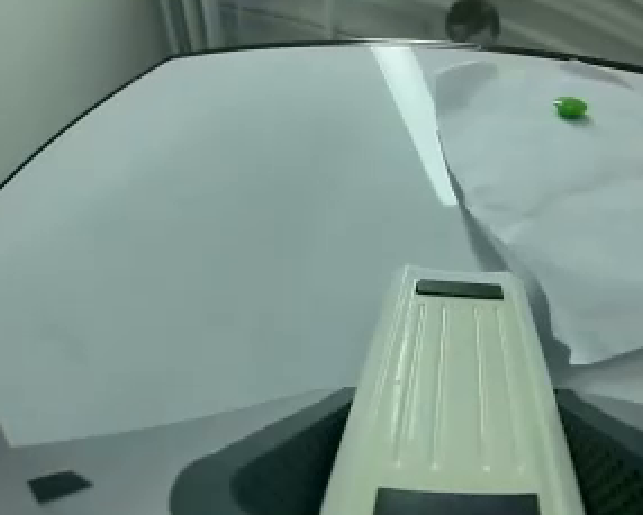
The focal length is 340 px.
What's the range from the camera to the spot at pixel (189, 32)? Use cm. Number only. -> 176.0
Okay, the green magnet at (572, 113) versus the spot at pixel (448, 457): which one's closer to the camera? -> spot at pixel (448, 457)
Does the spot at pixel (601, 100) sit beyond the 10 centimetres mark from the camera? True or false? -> True
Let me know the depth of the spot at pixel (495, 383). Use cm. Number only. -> 8.6
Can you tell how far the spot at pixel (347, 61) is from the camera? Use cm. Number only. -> 38.9
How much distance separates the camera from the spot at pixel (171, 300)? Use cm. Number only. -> 20.5
